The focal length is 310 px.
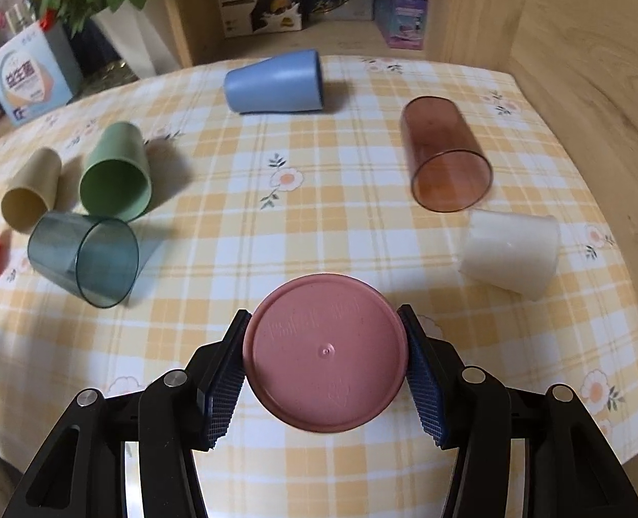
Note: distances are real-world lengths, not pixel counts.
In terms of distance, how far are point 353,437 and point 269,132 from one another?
0.295m

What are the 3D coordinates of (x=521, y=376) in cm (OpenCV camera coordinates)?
(14.5, 8.7, 18.2)

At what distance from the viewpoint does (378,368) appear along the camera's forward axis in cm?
8.9

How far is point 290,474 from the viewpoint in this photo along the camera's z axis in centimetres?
16.0

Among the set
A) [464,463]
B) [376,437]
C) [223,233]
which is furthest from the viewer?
[223,233]

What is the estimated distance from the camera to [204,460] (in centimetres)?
16.4

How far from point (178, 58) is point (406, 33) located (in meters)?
0.418

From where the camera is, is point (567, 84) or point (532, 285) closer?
point (532, 285)

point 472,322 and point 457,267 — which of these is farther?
point 457,267

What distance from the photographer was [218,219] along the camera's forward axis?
259 millimetres

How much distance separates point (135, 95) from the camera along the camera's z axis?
396 mm

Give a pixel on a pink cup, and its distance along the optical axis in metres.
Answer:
(325, 351), 0.090 metres

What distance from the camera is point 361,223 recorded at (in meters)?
0.252

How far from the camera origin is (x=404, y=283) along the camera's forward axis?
22.4 centimetres

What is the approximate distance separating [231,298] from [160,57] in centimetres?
47.2

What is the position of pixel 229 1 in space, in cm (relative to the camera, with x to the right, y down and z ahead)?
(-18.6, -52.2, 46.5)

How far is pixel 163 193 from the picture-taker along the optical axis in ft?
0.913

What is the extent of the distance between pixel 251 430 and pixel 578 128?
0.469 metres
